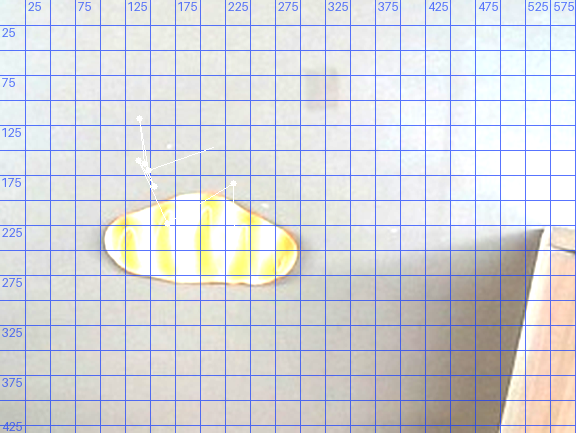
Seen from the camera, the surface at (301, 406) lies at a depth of 60.7 cm.
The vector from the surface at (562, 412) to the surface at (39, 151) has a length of 40.0 cm.
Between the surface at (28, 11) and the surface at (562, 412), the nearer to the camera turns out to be the surface at (562, 412).
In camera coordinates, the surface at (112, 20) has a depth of 59.6 cm.
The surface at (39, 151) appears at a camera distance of 59.6 cm.
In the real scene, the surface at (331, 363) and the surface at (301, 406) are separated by 3.9 cm, point to point.
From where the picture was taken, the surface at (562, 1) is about 61.0 cm away.
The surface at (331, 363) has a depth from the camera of 60.8 cm.
